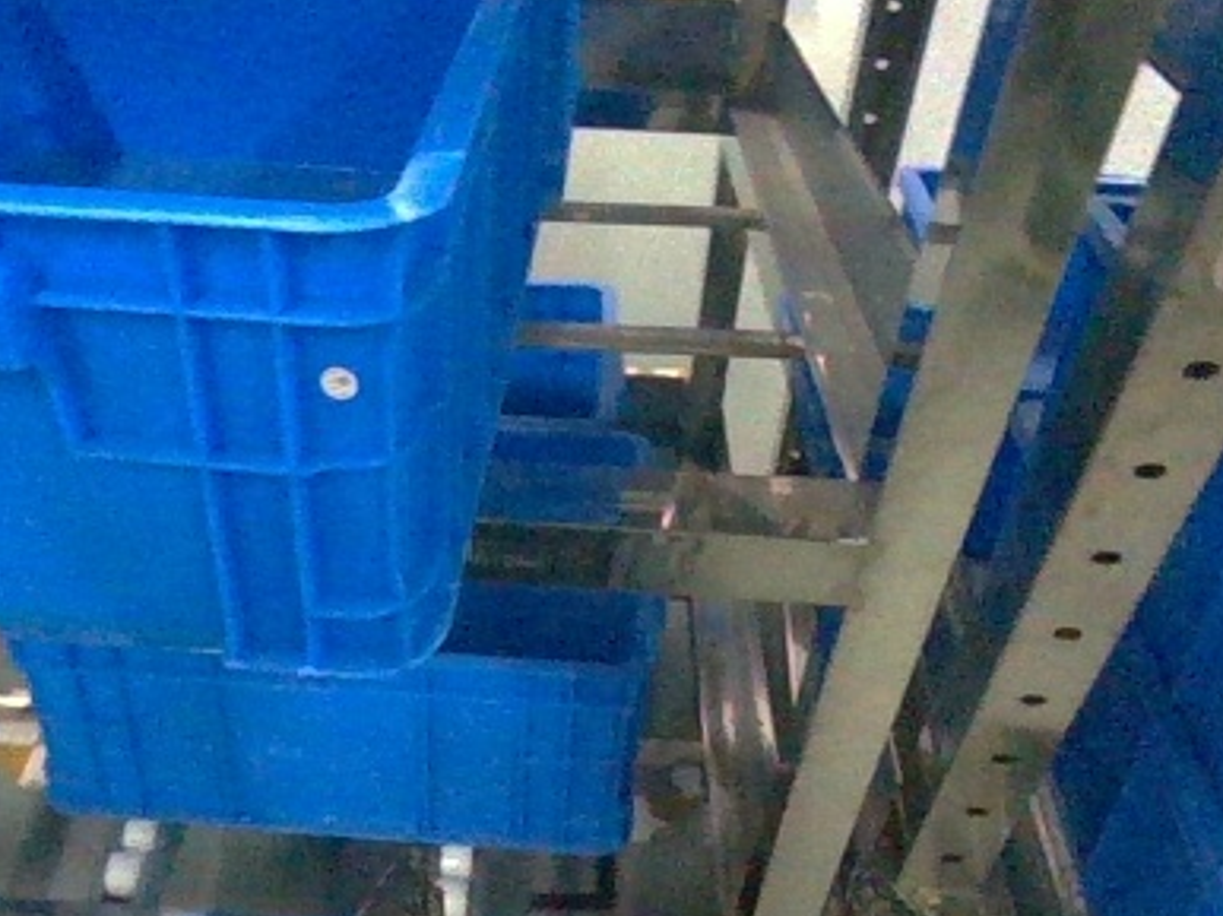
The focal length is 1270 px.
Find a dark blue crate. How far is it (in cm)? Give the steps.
Pixel: (502, 740)
Edges: (33, 684), (640, 725)
Apparent size = sqrt((640 - 33)**2 + (725 - 684)**2) = 608 px
Physical size ~ 39.9 cm
Distance = focal length * physical size / apparent size = 1270 * 39.9 / 608 = 83.3 cm
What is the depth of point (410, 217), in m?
0.32
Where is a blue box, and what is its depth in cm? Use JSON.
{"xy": [64, 270], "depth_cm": 33.1}
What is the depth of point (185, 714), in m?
0.84
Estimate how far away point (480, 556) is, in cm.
51.5
